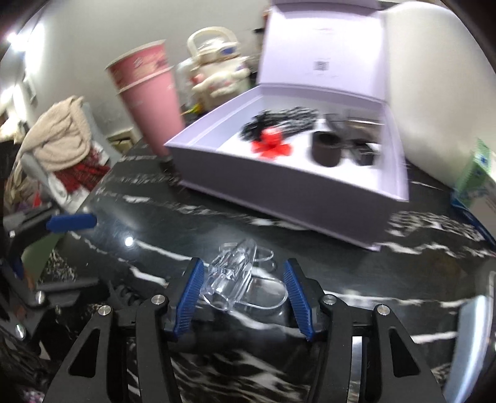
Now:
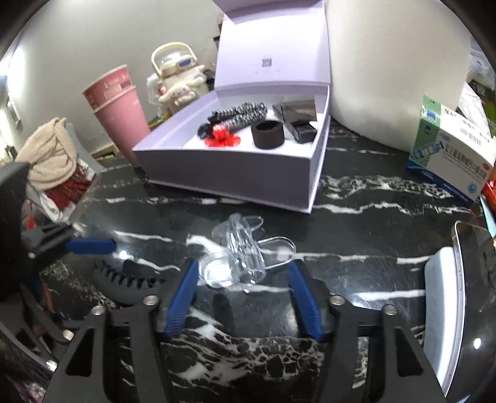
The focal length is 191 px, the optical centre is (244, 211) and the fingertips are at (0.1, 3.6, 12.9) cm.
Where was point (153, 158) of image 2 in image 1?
[192, 158]
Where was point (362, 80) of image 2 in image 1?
[419, 106]
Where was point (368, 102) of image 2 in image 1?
[423, 131]
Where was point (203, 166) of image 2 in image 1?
[257, 180]
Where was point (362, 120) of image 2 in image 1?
[415, 148]
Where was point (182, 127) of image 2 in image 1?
[222, 123]
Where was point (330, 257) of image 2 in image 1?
[391, 301]
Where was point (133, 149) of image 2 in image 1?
[167, 144]
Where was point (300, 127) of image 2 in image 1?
[362, 147]
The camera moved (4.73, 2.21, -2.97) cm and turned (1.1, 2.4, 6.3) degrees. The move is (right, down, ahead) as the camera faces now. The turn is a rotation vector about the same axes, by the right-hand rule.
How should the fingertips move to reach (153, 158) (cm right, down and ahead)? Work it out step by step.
In image 1: (192, 158)
Lens distortion: too large to triangulate
Depth ~ 20.4 cm
Right of the camera ~ -10.8 cm
Down from the camera ~ -6.4 cm
Offset = (right, down, depth) - fingertips = (-10.8, -6.4, 20.4) - (0.1, 3.6, 12.9) = (-10.9, -10.0, 7.5) cm
Between the fingers? no
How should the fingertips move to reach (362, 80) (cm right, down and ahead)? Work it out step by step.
In image 1: (419, 106)
Lens distortion: too large to triangulate
Depth ~ 17.3 cm
Right of the camera ~ 15.8 cm
Down from the camera ~ -17.5 cm
Offset = (right, down, depth) - fingertips = (15.8, -17.5, 17.3) - (0.1, 3.6, 12.9) = (15.7, -21.1, 4.4) cm
Between the fingers? no
